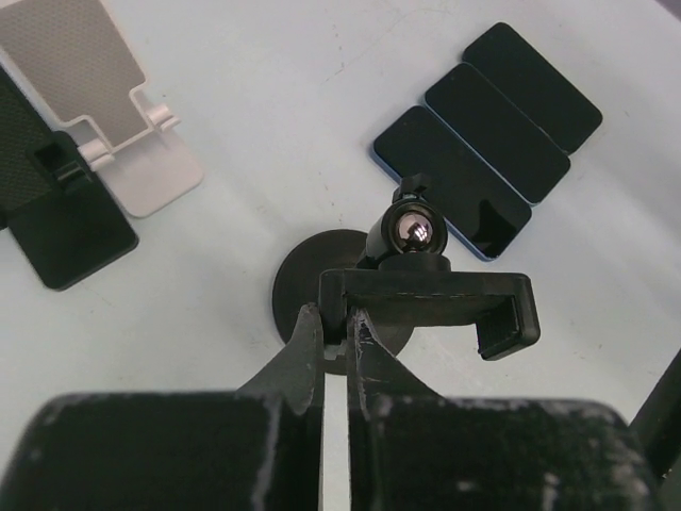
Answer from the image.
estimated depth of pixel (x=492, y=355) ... 0.151 metres
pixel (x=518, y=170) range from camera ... 0.377 metres
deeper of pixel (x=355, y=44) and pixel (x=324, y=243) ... pixel (x=355, y=44)
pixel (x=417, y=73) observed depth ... 0.398 metres
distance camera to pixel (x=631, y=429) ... 0.334 metres
